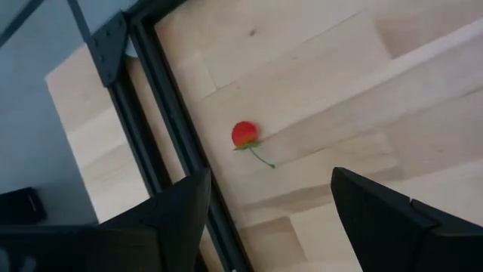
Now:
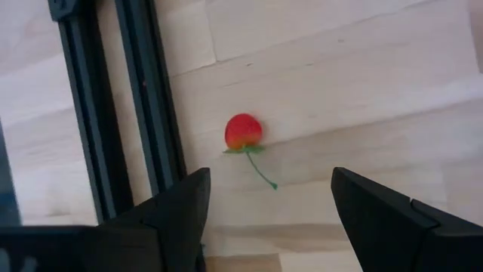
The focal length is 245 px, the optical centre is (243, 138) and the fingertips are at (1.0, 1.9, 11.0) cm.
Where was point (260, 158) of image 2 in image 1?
[260, 149]
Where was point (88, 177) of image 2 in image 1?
[146, 189]
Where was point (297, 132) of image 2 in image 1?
[281, 126]
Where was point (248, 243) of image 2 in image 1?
[265, 212]
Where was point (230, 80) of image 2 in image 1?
[228, 100]
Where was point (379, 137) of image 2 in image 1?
[336, 118]
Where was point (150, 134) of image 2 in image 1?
[183, 151]
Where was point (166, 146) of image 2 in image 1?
[195, 157]
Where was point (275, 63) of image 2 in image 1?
[256, 82]
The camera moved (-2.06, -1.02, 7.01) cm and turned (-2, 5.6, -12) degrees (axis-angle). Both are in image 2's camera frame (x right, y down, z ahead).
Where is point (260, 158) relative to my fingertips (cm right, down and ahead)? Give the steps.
Match in image 1: (260, 149)
Lens distortion: small
With the camera's turn undone = (260, 149) rotated by (2, -5.6, 12) degrees = (234, 141)
Shift in x = 234 - 260 = -26 px
Pixels from centre = 234 - 243 = -9 px
Depth = (focal length * move right - pixels from centre * move ahead) / shift = (245 * (-2.06) - (-9) * 7.01) / (-26) = (-504.7 - (-63.09)) / (-26) = -441.61 / (-26) = 17.0 cm
Right of the camera = (x - centre x) * depth / focal length = (260 - 243) * 17.0 / 245 = 1.2 cm
Down from the camera = (y - centre y) * depth / focal length = (158 - 138) * 17.0 / 245 = 1.4 cm
From the fingertips = (right, down, depth) - fingertips = (1.2, 1.4, 17.0) - (1.0, 1.9, 11.0) = (0.2, -0.5, 6.0) cm
Between the fingers? no
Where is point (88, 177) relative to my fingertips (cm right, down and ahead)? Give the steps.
Match in image 1: (146, 189)
Lens distortion: small
With the camera's turn undone = (146, 189) rotated by (2, -5.6, 12) degrees = (110, 158)
Shift in x = 110 - 88 = 22 px
Pixels from centre = 110 - 243 = -133 px
Depth = (focal length * move right - pixels from centre * move ahead) / shift = (245 * (-2.06) - (-133) * 7.01) / 22 = (-504.7 - (-932.33)) / 22 = 427.63 / 22 = 19.4 cm
Right of the camera = (x - centre x) * depth / focal length = (88 - 243) * 19.4 / 245 = -12.3 cm
Down from the camera = (y - centre y) * depth / focal length = (177 - 138) * 19.4 / 245 = 3.1 cm
From the fingertips = (right, down, depth) - fingertips = (-12.3, 3.1, 19.4) - (1.0, 1.9, 11.0) = (-13.3, 1.2, 8.4) cm
Between the fingers? no
